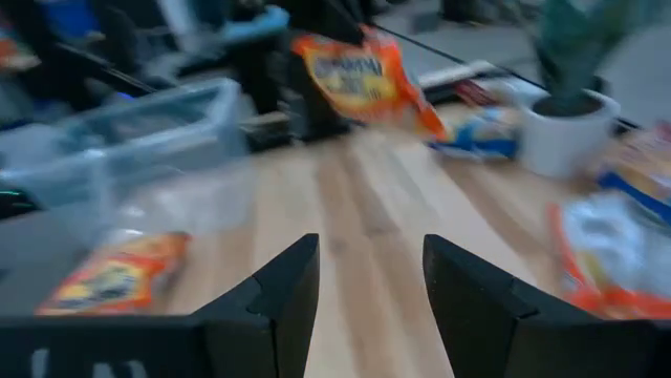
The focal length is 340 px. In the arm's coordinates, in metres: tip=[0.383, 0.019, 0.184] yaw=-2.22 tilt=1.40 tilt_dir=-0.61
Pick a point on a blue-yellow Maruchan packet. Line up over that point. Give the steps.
Blue-yellow Maruchan packet: pixel (480, 138)
Spot straight below the gripper: below the image
Gap right in the image ≈ 0.154 m
Gap up in the image ≈ 0.351 m
Image right, in the arm's axes = (cos(yaw), sin(yaw)) = (cos(-2.22), sin(-2.22)) = (-0.605, -0.797)
Image up, in the arm's axes = (-sin(yaw), cos(yaw)) = (0.797, -0.605)
Move = gap right × image right + gap up × image up = 0.154 × (-0.605, -0.797) + 0.351 × (0.797, -0.605) = (0.187, -0.335) m
Target = tip + move = (0.383, 0.019) + (0.187, -0.335) = (0.570, -0.316) m
Distance to move = √(0.187² + (-0.335)²) = 0.384 m
Lined up to begin with (within 0.02 m)? 0.384 ≥ 0.02, so no
